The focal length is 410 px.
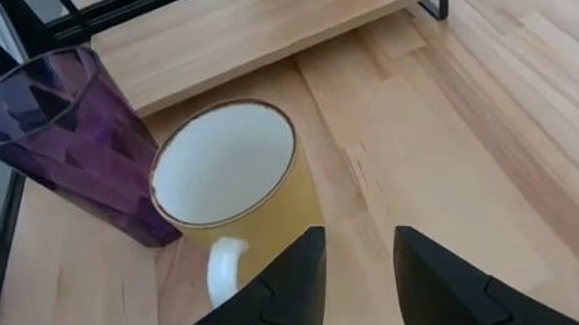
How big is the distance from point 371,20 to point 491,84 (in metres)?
0.144

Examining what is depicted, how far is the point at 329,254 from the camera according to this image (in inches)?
12.07

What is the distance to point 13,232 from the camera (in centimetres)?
42.8

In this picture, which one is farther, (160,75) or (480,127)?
(160,75)

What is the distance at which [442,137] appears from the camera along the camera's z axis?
1.121 ft

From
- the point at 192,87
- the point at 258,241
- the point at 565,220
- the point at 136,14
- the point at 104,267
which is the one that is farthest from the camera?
the point at 136,14

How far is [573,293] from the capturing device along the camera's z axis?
0.241 m

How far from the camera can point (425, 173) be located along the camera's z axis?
32.5cm

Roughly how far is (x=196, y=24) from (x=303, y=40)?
155 mm

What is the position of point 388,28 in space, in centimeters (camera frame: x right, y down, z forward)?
(11.2, -15.1, 45.2)

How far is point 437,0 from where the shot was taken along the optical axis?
449mm

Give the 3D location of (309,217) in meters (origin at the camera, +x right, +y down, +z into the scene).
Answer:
(0.013, 0.034, 0.250)

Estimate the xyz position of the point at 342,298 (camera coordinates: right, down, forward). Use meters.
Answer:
(0.038, 0.096, 0.284)

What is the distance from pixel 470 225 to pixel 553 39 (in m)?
0.226

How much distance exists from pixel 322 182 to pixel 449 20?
24.2 cm

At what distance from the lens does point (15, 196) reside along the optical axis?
462 millimetres

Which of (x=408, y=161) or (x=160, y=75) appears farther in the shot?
(x=160, y=75)

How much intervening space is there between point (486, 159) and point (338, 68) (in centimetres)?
18.7

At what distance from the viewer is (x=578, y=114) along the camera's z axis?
31.7 centimetres

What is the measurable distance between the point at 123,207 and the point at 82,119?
0.083 m

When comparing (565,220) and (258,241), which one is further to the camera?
(565,220)

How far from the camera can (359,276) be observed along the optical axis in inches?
11.39

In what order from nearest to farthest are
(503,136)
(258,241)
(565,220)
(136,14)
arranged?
(258,241), (565,220), (503,136), (136,14)
